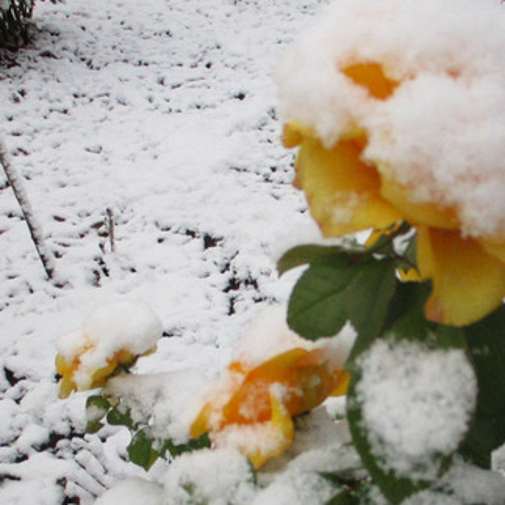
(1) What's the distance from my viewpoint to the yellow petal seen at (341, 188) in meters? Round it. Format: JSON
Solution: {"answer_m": 0.22}
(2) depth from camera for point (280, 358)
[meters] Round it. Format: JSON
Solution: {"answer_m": 0.30}
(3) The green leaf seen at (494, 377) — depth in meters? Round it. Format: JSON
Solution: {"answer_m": 0.23}
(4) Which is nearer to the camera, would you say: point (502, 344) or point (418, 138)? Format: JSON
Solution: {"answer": "point (418, 138)"}
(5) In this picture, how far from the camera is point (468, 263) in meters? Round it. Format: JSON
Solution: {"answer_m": 0.22}
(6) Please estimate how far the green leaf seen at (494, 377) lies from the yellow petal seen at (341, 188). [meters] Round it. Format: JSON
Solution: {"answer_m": 0.08}
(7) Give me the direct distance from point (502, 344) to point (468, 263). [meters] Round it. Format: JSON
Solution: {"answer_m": 0.03}
